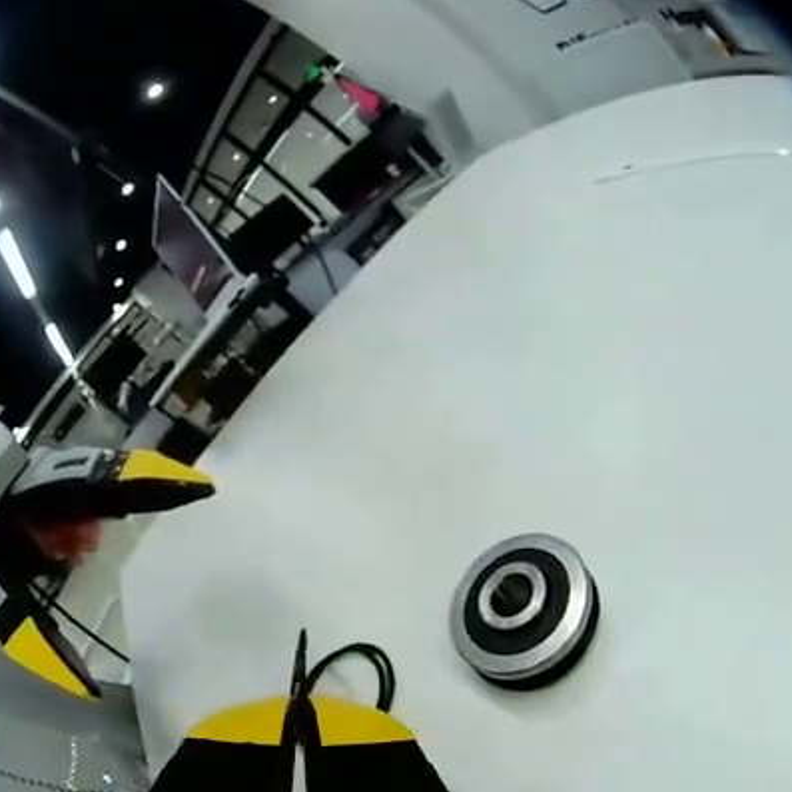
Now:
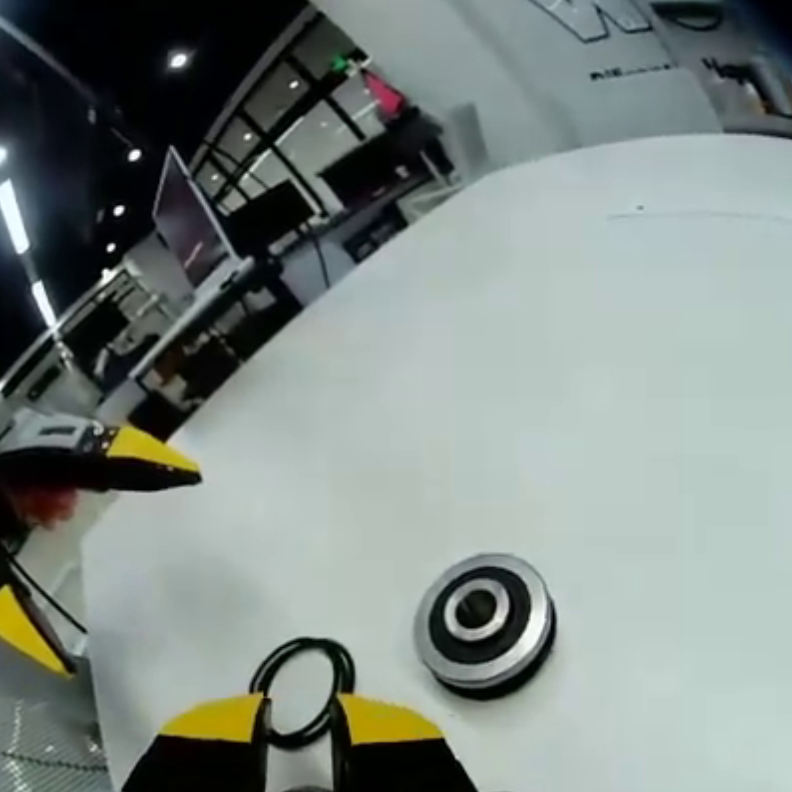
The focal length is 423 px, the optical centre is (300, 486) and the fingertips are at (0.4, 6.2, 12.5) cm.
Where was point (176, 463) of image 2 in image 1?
[188, 478]
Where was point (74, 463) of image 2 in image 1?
[90, 492]
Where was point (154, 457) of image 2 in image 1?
[166, 474]
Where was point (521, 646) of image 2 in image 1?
[562, 629]
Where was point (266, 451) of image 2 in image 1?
[290, 461]
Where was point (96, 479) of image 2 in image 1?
[114, 505]
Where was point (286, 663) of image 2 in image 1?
[326, 670]
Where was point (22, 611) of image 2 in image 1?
[46, 641]
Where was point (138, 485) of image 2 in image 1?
[155, 505]
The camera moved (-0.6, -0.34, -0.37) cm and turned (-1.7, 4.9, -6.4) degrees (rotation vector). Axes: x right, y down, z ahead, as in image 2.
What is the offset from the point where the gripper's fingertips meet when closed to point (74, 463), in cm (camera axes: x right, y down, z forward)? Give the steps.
In image 1: (90, 492)
Lens distortion: too large to triangulate
Depth ≈ 18.9 cm
Right of the camera ≈ -11.2 cm
Down from the camera ≈ -1.1 cm
Offset = (right, down, depth) − fingertips = (-11.2, -1.1, 18.9) − (0.4, 6.2, 12.5) = (-11.6, -7.3, 6.4) cm
Between the fingers? no
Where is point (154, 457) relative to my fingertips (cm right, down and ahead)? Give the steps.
In image 1: (166, 474)
Lens distortion: too large to triangulate
Depth ≈ 18.2 cm
Right of the camera ≈ -6.6 cm
Down from the camera ≈ -1.3 cm
Offset = (right, down, depth) − fingertips = (-6.6, -1.3, 18.2) − (0.4, 6.2, 12.5) = (-7.0, -7.5, 5.7) cm
Between the fingers? no
